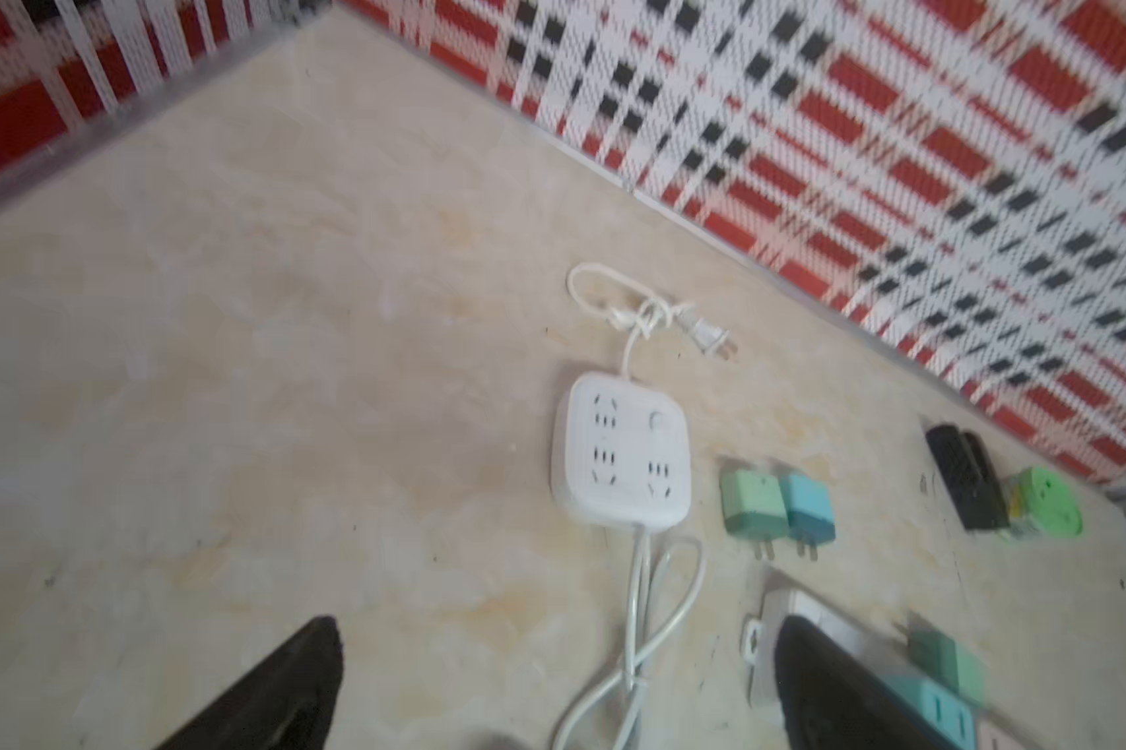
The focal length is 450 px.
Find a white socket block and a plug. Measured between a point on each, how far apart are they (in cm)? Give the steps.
White socket block: pixel (620, 440), depth ≈ 30.9 cm
Plug: pixel (756, 518), depth ≈ 33.1 cm
Offset in the image plane ≈ 11.8 cm
Depth offset = 33.1 − 30.9 = 2.2 cm
Distance = √(offset in the image plane² + depth offset²) = √(11.8² + 2.2²) = 12.0 cm
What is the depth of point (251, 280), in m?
0.29
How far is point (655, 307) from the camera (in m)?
0.38
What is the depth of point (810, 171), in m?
0.48
